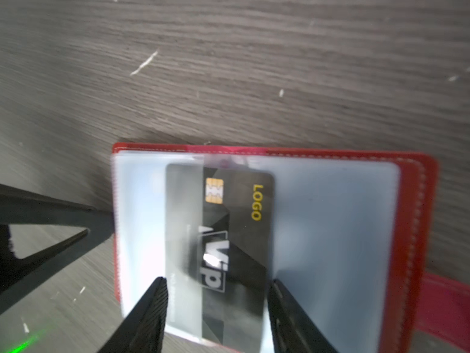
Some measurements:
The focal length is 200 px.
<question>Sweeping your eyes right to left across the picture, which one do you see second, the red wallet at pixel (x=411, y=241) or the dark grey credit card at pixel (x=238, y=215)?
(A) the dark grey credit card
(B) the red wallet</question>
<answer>A</answer>
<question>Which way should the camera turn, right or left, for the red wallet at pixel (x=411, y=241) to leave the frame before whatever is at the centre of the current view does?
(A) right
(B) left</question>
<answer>B</answer>
